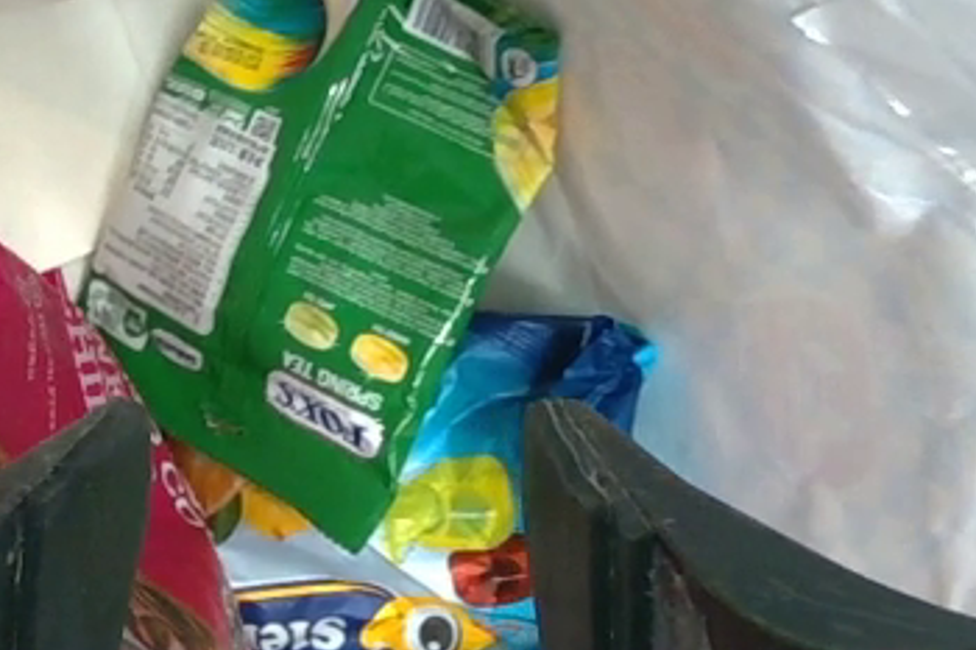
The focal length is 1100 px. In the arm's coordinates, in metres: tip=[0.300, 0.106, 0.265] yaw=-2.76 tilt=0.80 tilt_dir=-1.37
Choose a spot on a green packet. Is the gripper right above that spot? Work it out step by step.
Green packet: at (349, 132)
Where the gripper would land: (235, 290)
Offset right in the image ≈ 0.035 m
Offset up in the image ≈ 0.049 m
Image right, in the arm's axes = (cos(yaw), sin(yaw)) = (cos(-2.76), sin(-2.76)) = (-0.928, -0.372)
Image up, in the arm's axes = (-sin(yaw), cos(yaw)) = (0.372, -0.928)
Move = offset right * image right + offset up * image up = 0.035 * (-0.928, -0.372) + 0.049 * (0.372, -0.928) = (-0.014, -0.058) m
Target = tip + move = (0.300, 0.106) + (-0.014, -0.058) = (0.286, 0.048) m
Length of the move = sqrt((-0.014)^2 + (-0.058)^2) = 0.060 m
Lined up (within 0.02 m)? 0.060 >= 0.02, so no
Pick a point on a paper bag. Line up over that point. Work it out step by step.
Paper bag: at (963, 325)
Where the gripper would land: (235, 290)
Offset right in the image ≈ 0.141 m
Offset up in the image ≈ 0.004 m
Image right, in the arm's axes = (cos(yaw), sin(yaw)) = (cos(-2.76), sin(-2.76)) = (-0.928, -0.372)
Image up, in the arm's axes = (-sin(yaw), cos(yaw)) = (0.372, -0.928)
Move = offset right * image right + offset up * image up = 0.141 * (-0.928, -0.372) + 0.004 * (0.372, -0.928) = (-0.129, -0.056) m
Target = tip + move = (0.300, 0.106) + (-0.129, -0.056) = (0.171, 0.050) m
Length of the move = sqrt((-0.129)^2 + (-0.056)^2) = 0.141 m
Already lined up (within 0.02 m)? 0.141 >= 0.02, so no
